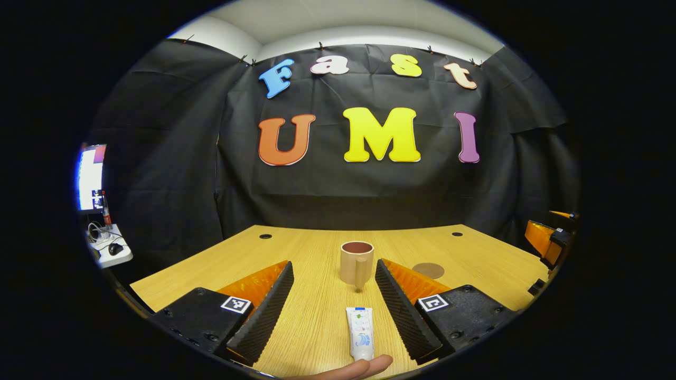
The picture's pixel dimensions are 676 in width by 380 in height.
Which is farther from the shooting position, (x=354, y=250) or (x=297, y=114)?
(x=297, y=114)

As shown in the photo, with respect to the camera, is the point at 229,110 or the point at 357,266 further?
the point at 229,110

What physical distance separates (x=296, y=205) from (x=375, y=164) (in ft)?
1.438

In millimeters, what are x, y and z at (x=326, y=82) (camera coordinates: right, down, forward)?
(-53, -715, 771)

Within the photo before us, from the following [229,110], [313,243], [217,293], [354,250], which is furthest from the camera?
[229,110]

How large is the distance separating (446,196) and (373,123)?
1.820ft

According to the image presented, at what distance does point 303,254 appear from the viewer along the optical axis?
0.511 meters

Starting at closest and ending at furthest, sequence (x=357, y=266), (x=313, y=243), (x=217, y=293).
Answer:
1. (x=217, y=293)
2. (x=357, y=266)
3. (x=313, y=243)

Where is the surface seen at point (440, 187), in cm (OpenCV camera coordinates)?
(51.7, -3.2, 72.3)

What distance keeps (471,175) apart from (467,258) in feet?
1.794

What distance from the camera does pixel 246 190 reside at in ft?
2.688

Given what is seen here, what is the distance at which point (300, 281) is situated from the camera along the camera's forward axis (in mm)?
352

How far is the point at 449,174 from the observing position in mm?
706

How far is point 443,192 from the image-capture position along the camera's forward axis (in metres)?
0.727

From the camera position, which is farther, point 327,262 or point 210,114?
point 210,114

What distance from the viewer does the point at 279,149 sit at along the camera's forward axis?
816 mm

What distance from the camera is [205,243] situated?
0.691 meters

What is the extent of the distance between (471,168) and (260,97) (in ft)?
4.338

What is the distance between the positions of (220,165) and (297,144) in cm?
49.6

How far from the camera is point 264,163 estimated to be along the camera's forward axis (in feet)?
2.685

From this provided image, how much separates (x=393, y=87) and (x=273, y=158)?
792 mm

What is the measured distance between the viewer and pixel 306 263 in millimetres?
448

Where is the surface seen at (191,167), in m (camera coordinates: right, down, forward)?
(-0.754, -0.153, 0.634)
